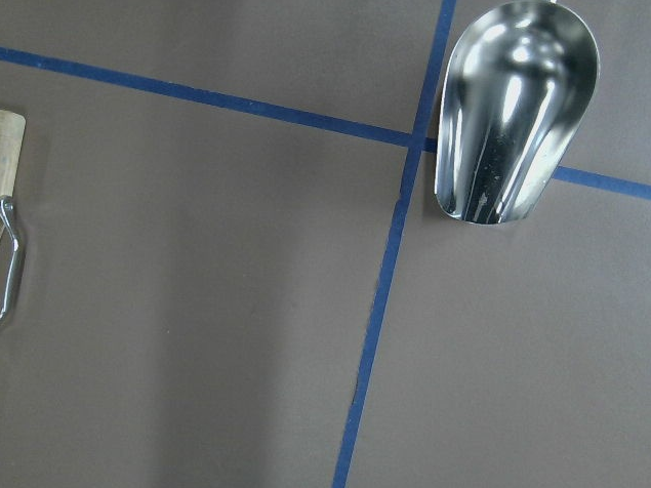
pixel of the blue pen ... no blue pen visible
true distance pixel 384,171 to the metal scoop at 516,111 ... 4 inches
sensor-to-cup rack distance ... can't see any cup rack
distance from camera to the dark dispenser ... dark dispenser not found
